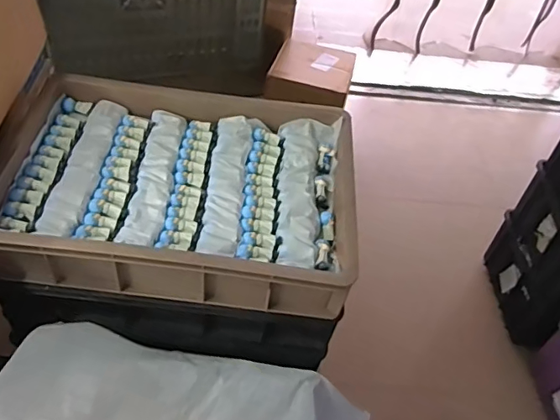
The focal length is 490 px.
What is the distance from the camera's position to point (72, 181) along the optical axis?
811 mm

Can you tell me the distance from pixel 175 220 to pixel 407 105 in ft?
6.154

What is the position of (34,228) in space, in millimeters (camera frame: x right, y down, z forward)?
(-381, 28, 754)

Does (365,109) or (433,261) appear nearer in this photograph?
(433,261)

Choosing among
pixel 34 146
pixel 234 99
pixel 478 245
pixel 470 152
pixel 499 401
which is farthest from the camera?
pixel 470 152

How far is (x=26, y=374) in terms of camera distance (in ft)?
2.234

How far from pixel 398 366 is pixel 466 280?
38.4 centimetres

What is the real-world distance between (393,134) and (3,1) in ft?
5.818

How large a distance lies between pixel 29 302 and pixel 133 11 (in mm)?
1374

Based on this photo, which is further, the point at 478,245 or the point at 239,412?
the point at 478,245

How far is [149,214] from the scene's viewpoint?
794 mm

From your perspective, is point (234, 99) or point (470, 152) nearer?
point (234, 99)

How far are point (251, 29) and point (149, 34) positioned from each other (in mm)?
415

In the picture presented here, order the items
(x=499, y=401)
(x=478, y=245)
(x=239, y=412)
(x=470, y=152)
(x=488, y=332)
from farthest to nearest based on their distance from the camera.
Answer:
1. (x=470, y=152)
2. (x=478, y=245)
3. (x=488, y=332)
4. (x=499, y=401)
5. (x=239, y=412)

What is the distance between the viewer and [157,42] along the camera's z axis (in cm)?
201.7

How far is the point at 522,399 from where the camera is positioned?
1439 mm

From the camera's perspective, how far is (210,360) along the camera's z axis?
810 millimetres

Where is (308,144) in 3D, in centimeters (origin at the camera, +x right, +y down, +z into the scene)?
(5.4, -12.5, 93.6)

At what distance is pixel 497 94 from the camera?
2.472 meters

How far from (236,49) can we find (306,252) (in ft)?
5.114

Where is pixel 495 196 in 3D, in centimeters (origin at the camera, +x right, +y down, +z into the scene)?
(85.9, -5.2, 197.9)

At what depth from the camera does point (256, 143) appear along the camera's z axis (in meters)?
0.935

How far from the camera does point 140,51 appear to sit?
2024 mm
